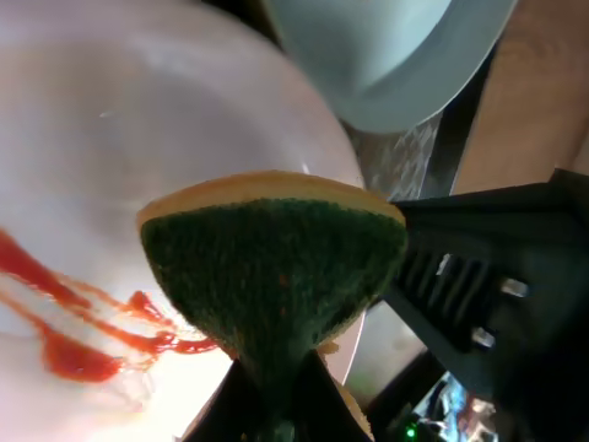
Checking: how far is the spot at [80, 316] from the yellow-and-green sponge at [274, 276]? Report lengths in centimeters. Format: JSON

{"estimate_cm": 7.4}

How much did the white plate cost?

The photo can't show what the plate cost.

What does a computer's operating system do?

It manages the computer's hardware and lets other programs run on it.

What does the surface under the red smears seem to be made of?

Glazed ceramic, by the look of it

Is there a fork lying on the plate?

No, none is visible

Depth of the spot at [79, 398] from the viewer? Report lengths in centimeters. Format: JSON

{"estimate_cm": 12.6}

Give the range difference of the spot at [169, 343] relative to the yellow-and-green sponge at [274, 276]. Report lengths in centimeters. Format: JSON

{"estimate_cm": 7.1}

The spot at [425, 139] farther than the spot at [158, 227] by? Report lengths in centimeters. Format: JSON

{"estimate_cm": 16.1}

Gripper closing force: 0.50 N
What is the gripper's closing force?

0.50 N

